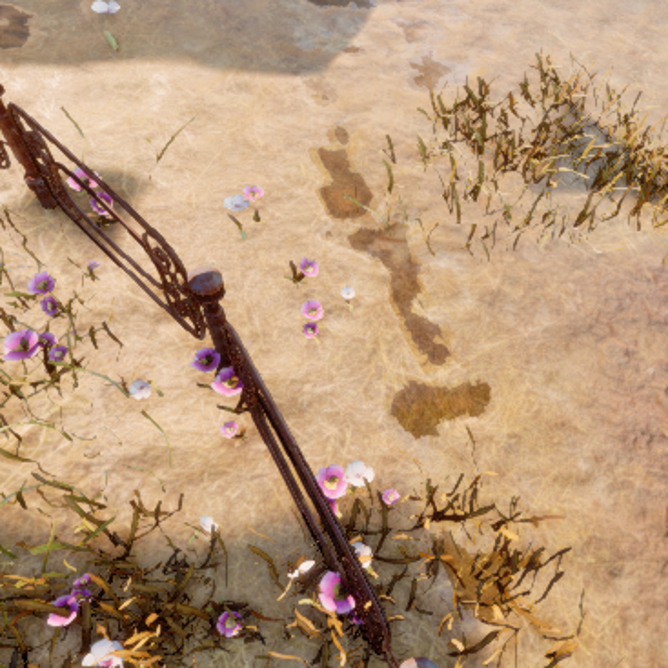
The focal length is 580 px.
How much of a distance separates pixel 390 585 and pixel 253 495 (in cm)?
96

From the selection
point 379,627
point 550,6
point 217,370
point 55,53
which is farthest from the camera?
point 550,6

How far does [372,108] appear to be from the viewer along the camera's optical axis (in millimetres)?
5449

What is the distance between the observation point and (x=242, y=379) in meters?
3.12

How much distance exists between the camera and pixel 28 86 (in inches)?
214

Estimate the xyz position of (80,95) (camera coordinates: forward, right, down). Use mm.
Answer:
(5390, -1998, -1915)

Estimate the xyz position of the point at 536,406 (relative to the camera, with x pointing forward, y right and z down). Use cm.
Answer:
(358, 132, 48)

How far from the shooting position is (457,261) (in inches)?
172

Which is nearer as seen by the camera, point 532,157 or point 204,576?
point 204,576

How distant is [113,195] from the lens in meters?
3.23

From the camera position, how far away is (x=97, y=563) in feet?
8.63

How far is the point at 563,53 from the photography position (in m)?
6.11

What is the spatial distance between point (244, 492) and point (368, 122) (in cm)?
349

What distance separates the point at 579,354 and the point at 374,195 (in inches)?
81.1

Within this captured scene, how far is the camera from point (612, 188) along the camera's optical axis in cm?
458

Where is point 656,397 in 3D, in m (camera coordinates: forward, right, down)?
(3.66, 2.21, 0.44)

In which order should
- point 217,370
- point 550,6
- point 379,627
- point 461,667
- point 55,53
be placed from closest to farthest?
1. point 379,627
2. point 461,667
3. point 217,370
4. point 55,53
5. point 550,6

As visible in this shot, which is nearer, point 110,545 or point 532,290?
point 110,545

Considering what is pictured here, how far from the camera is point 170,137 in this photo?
5130 millimetres

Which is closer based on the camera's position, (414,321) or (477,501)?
(477,501)

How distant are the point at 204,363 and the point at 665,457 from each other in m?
2.88

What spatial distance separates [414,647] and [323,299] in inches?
89.7

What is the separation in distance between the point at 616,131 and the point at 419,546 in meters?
4.42
